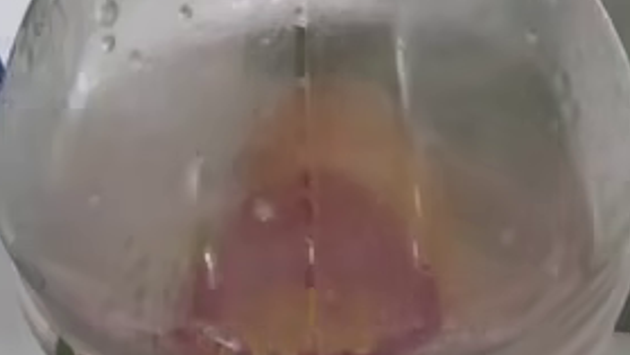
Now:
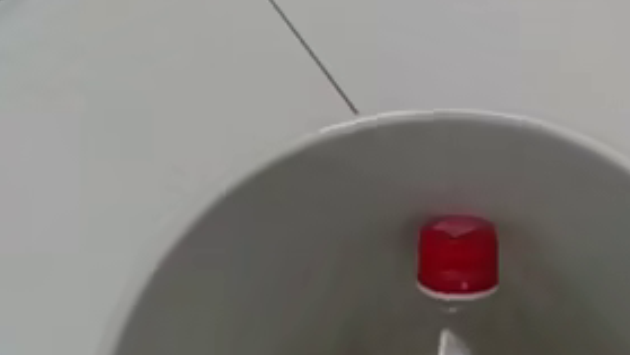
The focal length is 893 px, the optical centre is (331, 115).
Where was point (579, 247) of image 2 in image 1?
out of view
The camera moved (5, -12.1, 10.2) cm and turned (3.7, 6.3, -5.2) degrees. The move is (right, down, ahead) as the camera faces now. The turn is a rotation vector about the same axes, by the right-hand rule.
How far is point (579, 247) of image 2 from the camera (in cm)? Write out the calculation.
In image 1: out of view, so can't triangulate
Depth by eye ≈ 34.0 cm
